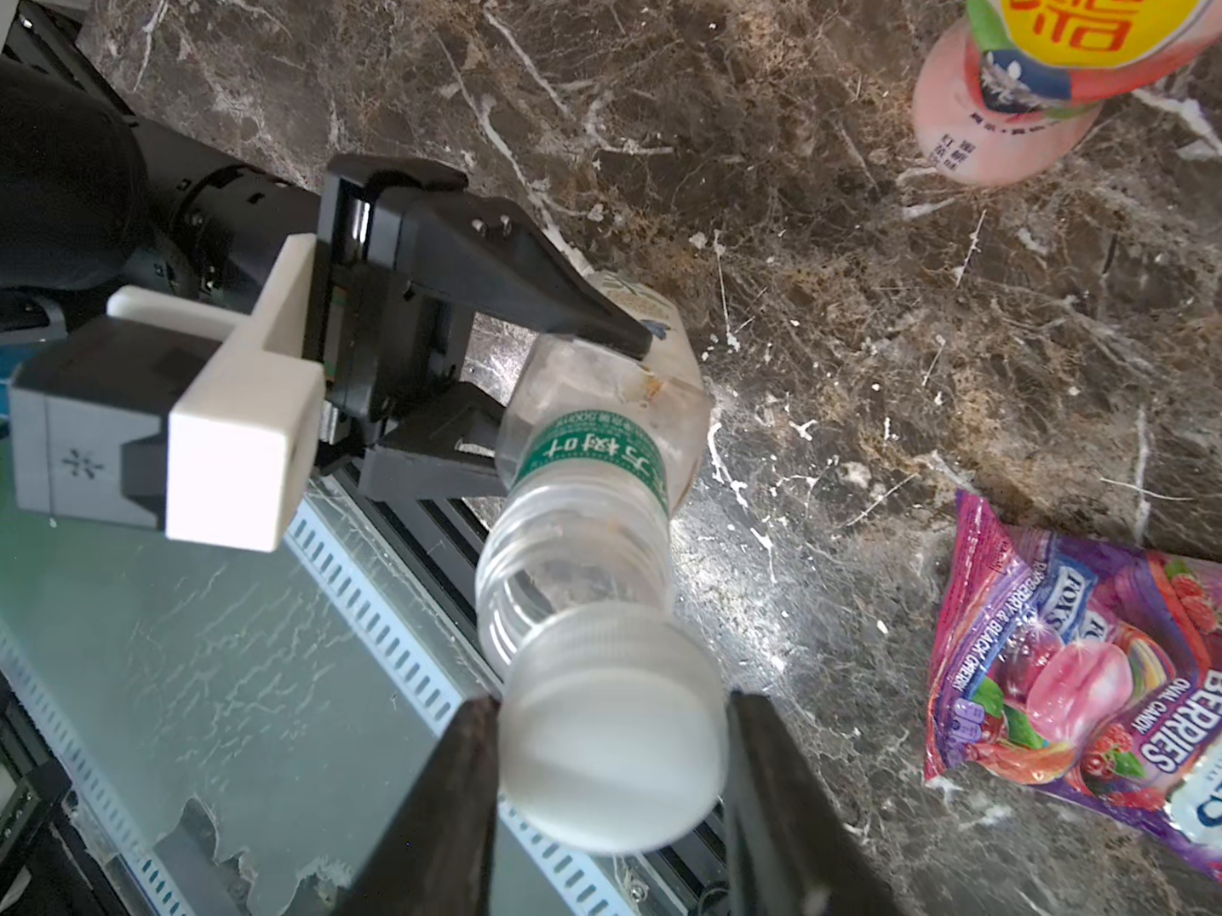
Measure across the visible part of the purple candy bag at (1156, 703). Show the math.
Real size ≈ 12.1 cm
Edges: (1128, 824), (1190, 559)
Apparent size = √((1190 - 1128)² + (824 - 559)²) = 272 px
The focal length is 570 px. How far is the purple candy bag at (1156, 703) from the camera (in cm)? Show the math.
Distance from the camera = focal length × real size / apparent size = 570 × 12.1 / 272 = 25.4 cm
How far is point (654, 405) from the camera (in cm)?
17.3
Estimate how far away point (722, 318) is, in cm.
31.9
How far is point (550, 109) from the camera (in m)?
0.341
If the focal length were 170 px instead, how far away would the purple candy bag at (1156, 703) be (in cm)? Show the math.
Distance from the camera = focal length × real size / apparent size = 170 × 12.1 / 272 = 7.6 cm
